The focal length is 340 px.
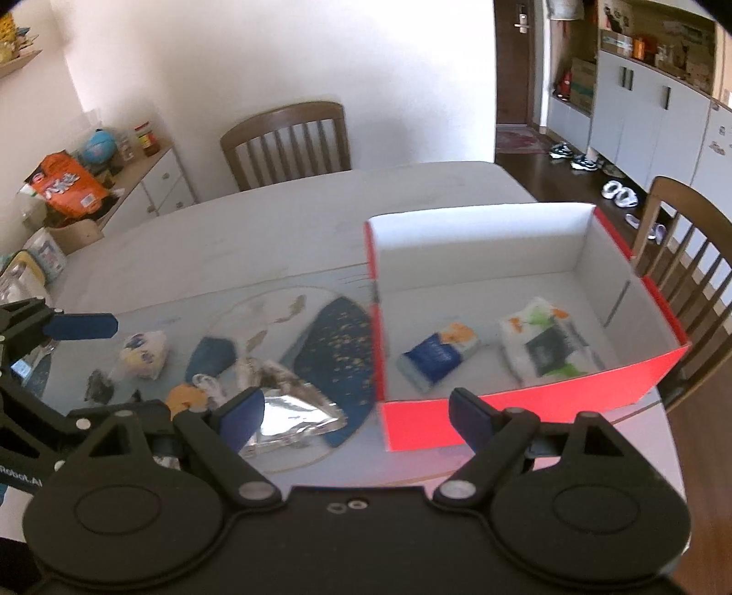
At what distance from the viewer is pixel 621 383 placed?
21.9 centimetres

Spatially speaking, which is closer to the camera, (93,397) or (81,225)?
(93,397)

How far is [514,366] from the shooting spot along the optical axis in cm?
31.8

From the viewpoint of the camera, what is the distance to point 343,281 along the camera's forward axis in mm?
456

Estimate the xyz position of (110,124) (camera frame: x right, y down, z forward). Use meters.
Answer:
(-1.031, -0.782, 0.966)

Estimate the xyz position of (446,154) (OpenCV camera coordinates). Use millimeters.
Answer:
(368, -664, 1287)

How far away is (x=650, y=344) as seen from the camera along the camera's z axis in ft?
0.811

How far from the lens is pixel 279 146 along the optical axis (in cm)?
115.6

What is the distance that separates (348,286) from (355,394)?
157mm

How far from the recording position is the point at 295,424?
0.315 m

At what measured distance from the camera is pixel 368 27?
87.3cm

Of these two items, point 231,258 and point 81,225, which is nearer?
point 231,258

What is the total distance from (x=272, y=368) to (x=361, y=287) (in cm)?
17.3

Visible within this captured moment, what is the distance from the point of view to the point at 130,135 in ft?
3.373

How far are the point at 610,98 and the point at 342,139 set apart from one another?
1.963m

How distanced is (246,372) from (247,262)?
0.249 meters

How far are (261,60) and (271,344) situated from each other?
3.617 feet

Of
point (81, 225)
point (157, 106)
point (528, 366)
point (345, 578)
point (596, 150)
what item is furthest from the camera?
point (596, 150)

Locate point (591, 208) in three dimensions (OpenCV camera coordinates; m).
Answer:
(0.280, -0.126, 0.327)

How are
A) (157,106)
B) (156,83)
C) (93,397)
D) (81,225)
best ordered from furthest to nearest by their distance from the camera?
(157,106) → (156,83) → (81,225) → (93,397)

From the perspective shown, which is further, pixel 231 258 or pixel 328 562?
pixel 231 258

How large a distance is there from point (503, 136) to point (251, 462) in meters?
3.032

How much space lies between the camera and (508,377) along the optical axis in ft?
1.063
